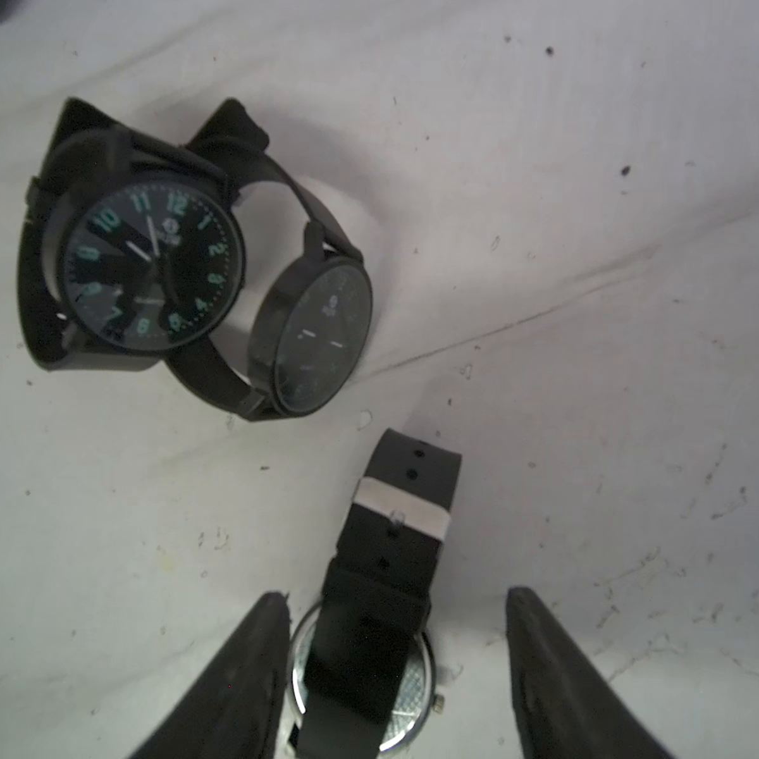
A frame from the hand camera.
- Exercise: find the lateral displacement from the fingertips to the silver-cased watch at (x=386, y=539).
- left by 0.2cm
- How far away does the silver-cased watch at (x=386, y=539) sit from the point where this was shot?
- 9.2cm
- Camera frame question: should the TCP go up or down to point at the silver-cased watch at (x=386, y=539)?
- up
